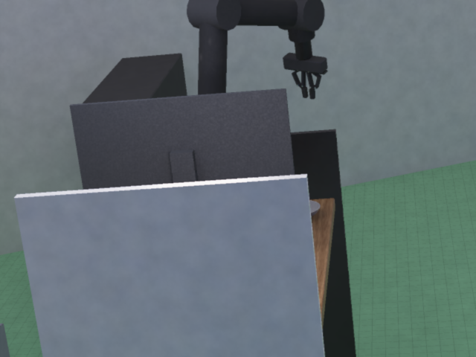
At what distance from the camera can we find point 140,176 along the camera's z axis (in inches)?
112.88

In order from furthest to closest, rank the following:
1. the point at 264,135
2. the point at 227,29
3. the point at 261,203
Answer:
the point at 227,29 > the point at 264,135 > the point at 261,203

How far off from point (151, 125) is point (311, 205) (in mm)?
548

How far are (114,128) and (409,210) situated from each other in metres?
2.77

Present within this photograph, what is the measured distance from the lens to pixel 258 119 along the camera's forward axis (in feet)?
9.12

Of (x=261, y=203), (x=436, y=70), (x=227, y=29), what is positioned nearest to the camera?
(x=261, y=203)

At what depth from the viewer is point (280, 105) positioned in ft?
9.06

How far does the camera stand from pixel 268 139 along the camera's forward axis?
2793 millimetres

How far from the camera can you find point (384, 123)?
5.76 m

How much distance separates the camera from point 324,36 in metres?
5.56

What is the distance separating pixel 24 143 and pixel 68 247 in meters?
3.01

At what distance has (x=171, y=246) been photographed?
2362 mm

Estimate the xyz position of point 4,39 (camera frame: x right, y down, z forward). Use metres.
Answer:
(-1.009, -0.601, 5.166)

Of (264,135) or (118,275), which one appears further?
(264,135)

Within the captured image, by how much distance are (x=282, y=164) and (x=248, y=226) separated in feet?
1.65

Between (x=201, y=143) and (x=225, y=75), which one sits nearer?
(x=201, y=143)

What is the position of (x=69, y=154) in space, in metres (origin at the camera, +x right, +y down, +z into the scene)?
(-0.757, -0.109, 5.385)

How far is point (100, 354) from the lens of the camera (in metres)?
2.46

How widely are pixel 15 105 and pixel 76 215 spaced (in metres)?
3.00

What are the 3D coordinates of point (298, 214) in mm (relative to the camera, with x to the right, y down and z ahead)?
(117, 70, 2310)

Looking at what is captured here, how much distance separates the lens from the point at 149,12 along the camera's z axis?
530.5cm

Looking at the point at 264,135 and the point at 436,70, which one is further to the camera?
the point at 436,70

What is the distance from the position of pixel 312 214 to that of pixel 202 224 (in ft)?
2.55
